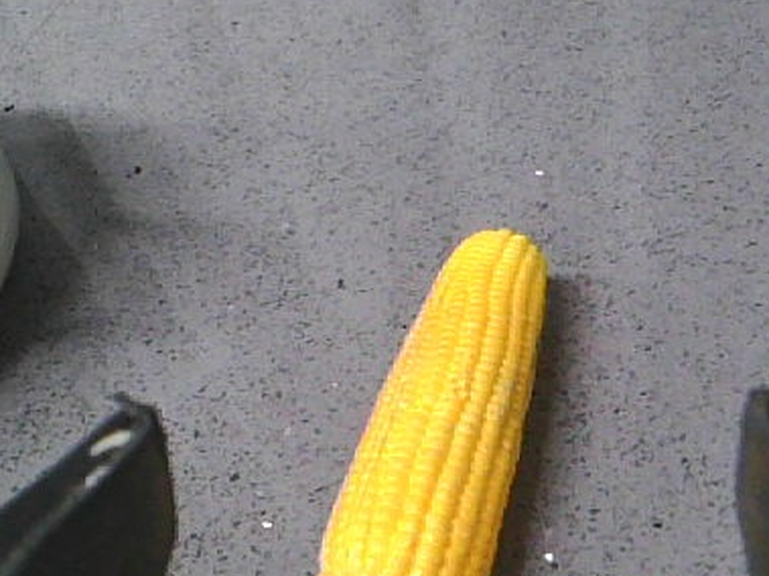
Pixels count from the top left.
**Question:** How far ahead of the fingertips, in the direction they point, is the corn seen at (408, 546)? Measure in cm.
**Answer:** Around 12.9 cm.

